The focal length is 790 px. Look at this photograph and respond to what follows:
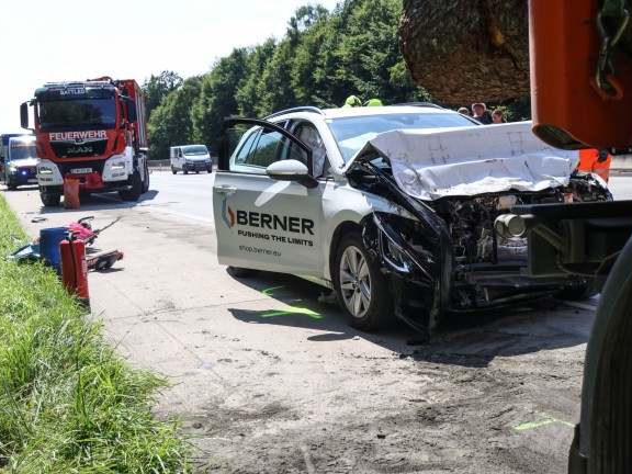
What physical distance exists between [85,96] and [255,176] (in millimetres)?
16153

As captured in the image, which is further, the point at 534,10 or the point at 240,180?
the point at 240,180

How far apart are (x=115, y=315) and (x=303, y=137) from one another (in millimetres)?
2338

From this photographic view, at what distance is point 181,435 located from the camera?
391 cm

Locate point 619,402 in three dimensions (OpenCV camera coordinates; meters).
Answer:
(0.74, 0.40, 1.92)

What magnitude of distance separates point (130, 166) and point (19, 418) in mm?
20408

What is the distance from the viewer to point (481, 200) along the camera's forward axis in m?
5.74

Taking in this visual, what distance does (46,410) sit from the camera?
397 centimetres

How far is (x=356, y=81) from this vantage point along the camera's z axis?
48713 millimetres

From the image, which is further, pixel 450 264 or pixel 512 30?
pixel 450 264

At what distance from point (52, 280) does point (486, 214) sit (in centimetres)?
402

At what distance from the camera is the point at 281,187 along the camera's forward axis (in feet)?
23.2

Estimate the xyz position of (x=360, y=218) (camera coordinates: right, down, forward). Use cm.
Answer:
(33, -14, 592)

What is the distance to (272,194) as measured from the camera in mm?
7168

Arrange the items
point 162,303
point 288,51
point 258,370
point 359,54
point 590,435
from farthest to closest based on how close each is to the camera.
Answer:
point 288,51 > point 359,54 > point 162,303 > point 258,370 > point 590,435

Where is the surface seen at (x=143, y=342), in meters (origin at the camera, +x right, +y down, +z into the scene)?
(-1.32, 0.81, 6.08)

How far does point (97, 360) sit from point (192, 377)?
2.07ft

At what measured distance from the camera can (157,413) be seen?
4.41 metres

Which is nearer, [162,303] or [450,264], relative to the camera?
[450,264]

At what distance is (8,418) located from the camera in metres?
3.83

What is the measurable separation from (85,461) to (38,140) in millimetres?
20434

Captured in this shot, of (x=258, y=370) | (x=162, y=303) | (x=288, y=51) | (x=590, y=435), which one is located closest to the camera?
(x=590, y=435)

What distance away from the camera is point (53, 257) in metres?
8.23
